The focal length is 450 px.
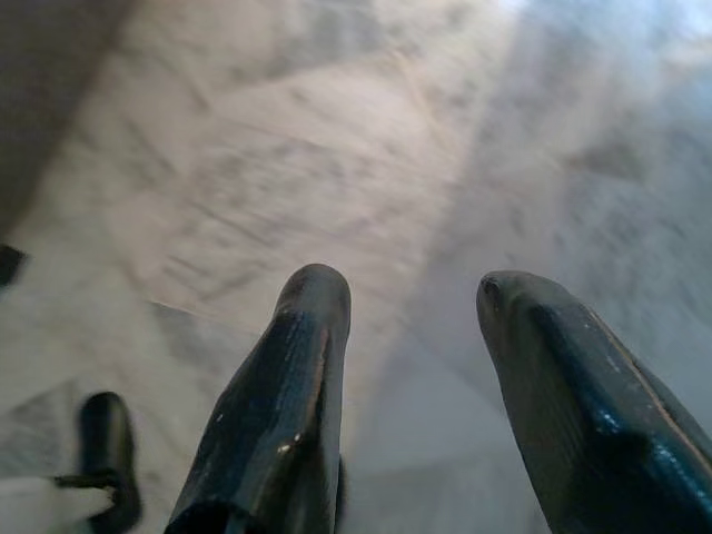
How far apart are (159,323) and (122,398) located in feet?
0.396

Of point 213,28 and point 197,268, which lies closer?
point 197,268

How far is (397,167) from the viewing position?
714 mm

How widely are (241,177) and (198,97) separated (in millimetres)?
208

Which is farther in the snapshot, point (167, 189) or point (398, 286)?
point (167, 189)

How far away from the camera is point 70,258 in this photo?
0.806 m

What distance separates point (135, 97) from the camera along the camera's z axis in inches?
33.18

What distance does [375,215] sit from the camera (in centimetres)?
70.2

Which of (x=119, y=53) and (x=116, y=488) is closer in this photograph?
(x=116, y=488)

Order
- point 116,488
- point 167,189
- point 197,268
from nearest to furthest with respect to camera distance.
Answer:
1. point 116,488
2. point 197,268
3. point 167,189

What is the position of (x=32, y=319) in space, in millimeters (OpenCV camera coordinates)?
(-564, 95, 784)

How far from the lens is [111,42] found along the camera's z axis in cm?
79.8

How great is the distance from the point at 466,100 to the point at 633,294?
39.8 centimetres

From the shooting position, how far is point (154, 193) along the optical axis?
785mm

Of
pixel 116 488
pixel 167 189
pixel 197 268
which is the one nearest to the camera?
pixel 116 488

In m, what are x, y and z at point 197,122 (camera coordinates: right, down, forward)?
(-0.284, -0.255, 0.804)

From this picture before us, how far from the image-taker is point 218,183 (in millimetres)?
746

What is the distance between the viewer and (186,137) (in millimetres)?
802

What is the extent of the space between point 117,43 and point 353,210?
58.2cm

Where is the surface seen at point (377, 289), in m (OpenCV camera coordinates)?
(0.034, 0.038, 0.684)

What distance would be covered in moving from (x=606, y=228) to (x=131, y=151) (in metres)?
0.829

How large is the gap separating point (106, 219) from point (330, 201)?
42.1cm

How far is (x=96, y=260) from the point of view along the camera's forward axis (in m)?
0.786
